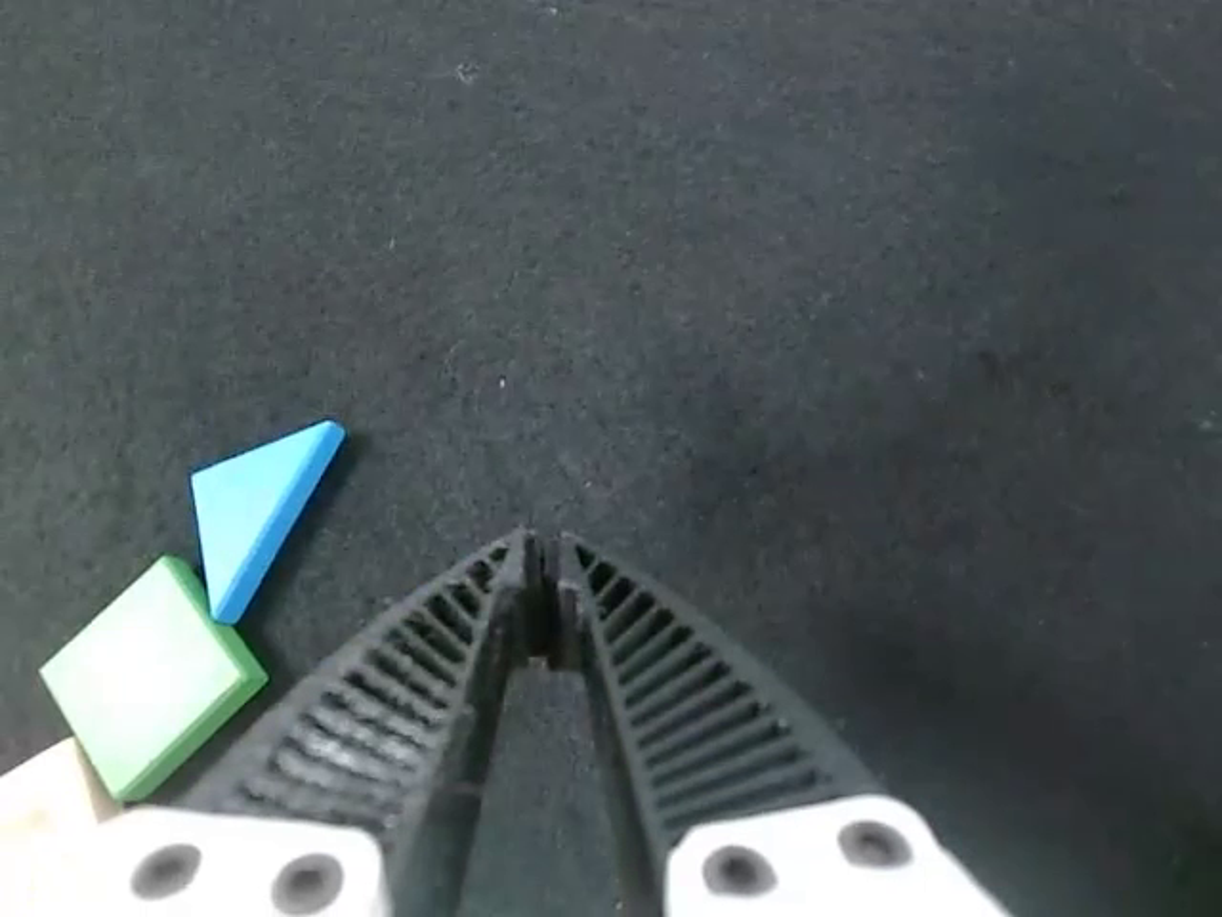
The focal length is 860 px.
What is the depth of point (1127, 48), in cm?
18.7
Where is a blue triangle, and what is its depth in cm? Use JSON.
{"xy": [258, 505], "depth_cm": 18.5}
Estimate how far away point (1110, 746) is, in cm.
14.8
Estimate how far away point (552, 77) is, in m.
0.21
